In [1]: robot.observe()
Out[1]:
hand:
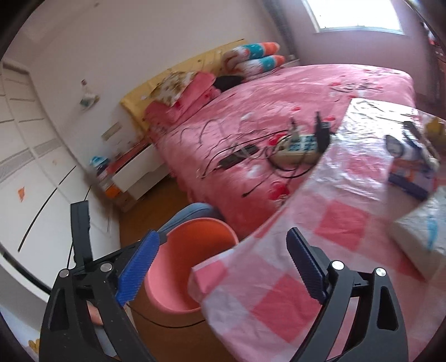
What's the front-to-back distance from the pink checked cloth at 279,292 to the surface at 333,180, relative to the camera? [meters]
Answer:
0.065
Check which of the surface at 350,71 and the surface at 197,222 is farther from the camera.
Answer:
surface at 350,71
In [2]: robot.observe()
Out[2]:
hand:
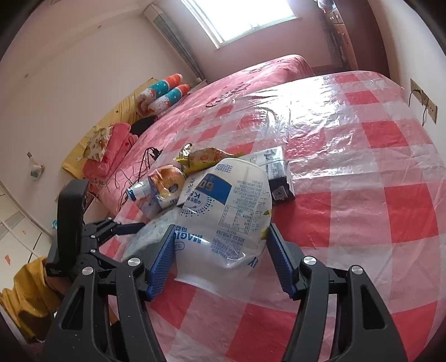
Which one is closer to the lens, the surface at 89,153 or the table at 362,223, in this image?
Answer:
table at 362,223
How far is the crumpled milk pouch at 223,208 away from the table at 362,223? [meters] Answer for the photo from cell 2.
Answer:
0.117
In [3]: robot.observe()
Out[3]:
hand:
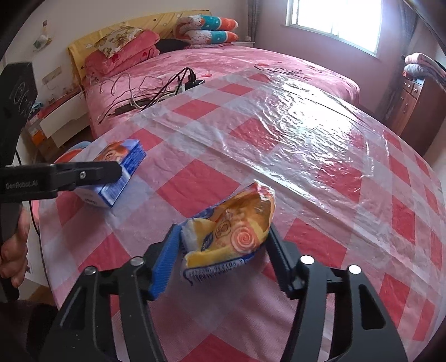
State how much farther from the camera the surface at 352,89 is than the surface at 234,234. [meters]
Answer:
0.721
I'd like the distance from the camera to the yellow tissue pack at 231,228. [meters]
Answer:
0.097
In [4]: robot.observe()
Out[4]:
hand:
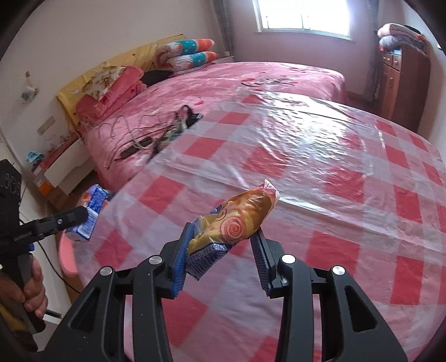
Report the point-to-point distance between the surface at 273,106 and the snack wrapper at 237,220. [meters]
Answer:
0.343
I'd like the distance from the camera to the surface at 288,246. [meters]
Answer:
0.149
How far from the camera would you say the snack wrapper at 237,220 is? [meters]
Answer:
0.095
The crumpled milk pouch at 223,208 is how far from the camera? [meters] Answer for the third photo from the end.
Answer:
0.111
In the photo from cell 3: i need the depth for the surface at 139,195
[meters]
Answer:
0.148
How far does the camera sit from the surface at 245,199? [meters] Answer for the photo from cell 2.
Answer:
0.112
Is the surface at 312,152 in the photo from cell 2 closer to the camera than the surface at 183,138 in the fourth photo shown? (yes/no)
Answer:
yes
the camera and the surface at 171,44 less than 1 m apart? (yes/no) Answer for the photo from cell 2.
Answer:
no
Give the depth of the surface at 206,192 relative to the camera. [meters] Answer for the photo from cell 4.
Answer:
0.217
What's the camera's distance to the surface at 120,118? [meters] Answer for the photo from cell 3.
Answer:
0.439
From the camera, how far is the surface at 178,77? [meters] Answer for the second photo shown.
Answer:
1.991
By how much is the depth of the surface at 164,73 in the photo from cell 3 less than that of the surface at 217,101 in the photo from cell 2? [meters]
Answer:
0.164
